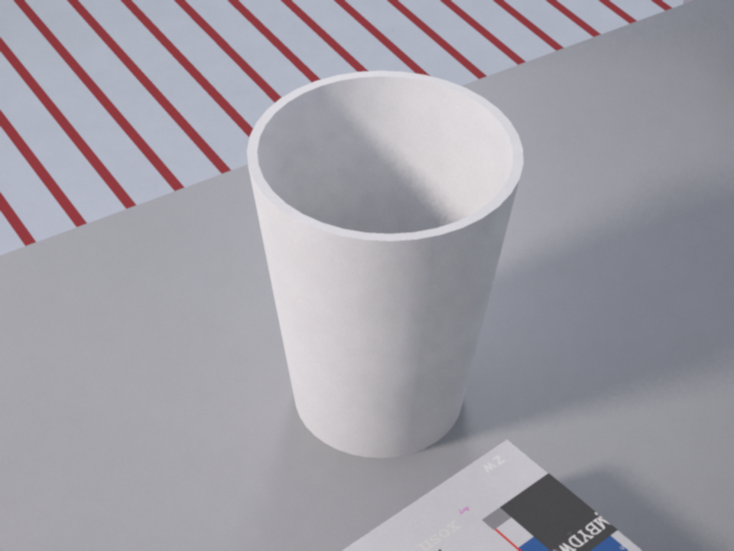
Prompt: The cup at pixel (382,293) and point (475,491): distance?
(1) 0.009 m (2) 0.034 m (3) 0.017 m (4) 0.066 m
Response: (4) 0.066 m

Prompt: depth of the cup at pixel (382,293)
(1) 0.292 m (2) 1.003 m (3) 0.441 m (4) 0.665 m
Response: (3) 0.441 m

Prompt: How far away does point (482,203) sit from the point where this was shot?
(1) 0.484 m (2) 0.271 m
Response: (1) 0.484 m

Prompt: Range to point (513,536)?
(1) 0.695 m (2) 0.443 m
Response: (2) 0.443 m

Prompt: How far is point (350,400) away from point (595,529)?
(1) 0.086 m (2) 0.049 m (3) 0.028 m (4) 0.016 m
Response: (1) 0.086 m

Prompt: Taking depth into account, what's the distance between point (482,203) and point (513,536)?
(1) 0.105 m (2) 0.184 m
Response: (1) 0.105 m

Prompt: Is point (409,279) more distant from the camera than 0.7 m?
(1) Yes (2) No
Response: (2) No

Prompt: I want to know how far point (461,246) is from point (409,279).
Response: 0.017 m

